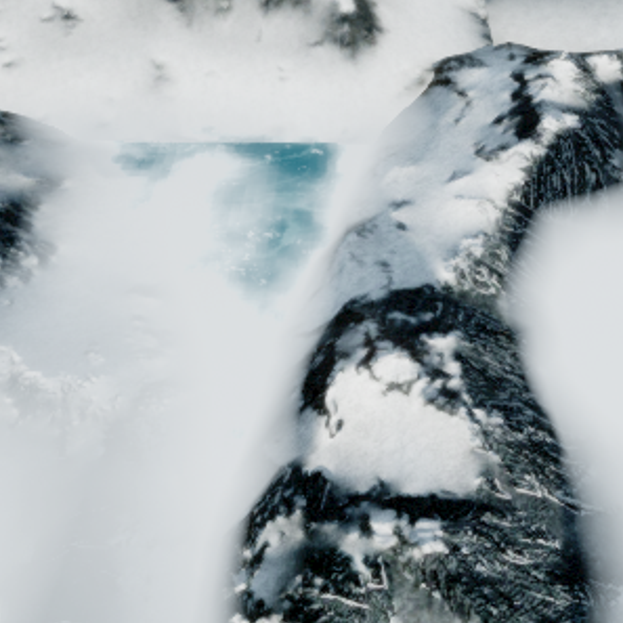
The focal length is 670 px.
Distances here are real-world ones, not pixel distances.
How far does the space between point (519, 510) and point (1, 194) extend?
8.54 feet

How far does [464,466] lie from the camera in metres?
2.10

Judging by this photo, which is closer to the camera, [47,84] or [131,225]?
[131,225]

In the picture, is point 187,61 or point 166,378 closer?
point 166,378

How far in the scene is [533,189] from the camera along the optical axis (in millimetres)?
3019

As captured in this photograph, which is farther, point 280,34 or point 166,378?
point 280,34

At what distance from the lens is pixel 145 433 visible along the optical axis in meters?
2.65

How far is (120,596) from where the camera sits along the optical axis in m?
2.33

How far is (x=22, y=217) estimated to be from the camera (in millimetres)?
3183

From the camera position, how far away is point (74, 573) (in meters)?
2.37

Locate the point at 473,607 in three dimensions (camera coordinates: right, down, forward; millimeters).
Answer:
(443, 765, 1912)

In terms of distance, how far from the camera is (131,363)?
9.18ft

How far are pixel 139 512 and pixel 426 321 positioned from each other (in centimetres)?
116

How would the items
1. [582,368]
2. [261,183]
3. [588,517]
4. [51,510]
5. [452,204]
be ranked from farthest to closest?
[261,183] > [452,204] > [582,368] > [51,510] > [588,517]

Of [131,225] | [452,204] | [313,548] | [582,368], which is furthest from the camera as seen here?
[131,225]

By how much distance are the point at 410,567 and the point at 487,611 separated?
229 millimetres

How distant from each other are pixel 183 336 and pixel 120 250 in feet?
1.90

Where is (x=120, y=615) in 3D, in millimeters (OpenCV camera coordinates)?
(-547, 876, 2296)

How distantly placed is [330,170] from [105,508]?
1.98 meters

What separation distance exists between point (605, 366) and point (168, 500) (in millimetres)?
1801

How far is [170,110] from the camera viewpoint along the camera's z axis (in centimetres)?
375

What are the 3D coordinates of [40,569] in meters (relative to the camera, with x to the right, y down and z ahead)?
(-0.82, 0.77, 2.41)

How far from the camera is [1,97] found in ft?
12.6
